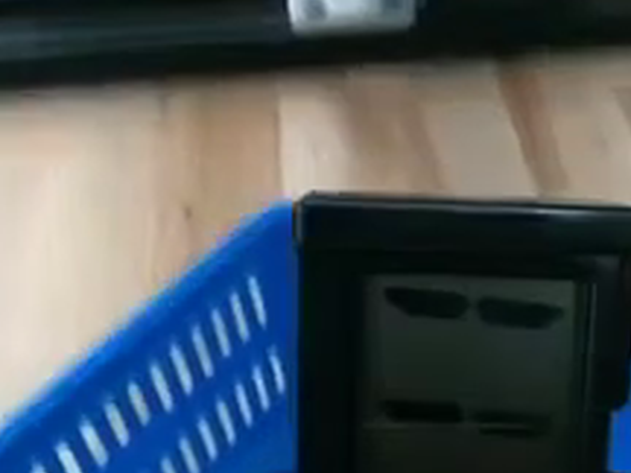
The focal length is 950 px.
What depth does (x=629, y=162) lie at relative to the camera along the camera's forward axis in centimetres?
34.2

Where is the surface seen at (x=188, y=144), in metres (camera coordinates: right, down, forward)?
(-0.047, -0.033, 0.364)

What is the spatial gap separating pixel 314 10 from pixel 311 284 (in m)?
0.318

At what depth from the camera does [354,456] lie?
0.088 m

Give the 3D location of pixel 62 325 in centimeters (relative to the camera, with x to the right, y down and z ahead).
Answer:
(-7.7, 2.8, 29.6)

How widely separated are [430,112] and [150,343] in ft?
0.630

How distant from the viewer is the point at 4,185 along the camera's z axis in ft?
1.155

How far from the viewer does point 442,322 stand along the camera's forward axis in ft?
0.284

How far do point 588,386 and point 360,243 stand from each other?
2.5 centimetres

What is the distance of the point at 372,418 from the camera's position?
0.088 meters

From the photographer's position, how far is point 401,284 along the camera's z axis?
8.7 centimetres

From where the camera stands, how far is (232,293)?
0.758 ft

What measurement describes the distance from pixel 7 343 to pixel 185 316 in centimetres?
9.6

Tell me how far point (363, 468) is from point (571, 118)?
29.9cm

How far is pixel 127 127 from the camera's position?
0.376 metres

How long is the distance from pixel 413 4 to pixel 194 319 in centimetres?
21.3

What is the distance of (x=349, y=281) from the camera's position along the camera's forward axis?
8.7 cm

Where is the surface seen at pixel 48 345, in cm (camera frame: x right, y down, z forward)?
(-8.0, 3.4, 28.9)
